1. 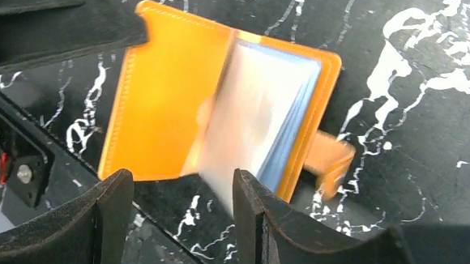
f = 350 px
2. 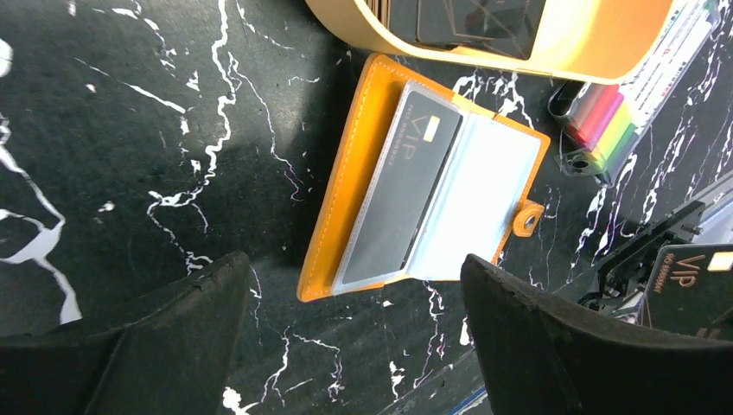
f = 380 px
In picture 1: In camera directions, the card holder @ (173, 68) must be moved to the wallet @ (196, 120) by 1.3 cm to the right, 2.8 cm down and 2.2 cm forward.
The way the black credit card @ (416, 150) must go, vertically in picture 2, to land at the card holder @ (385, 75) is up.
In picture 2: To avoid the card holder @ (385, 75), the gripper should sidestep left.
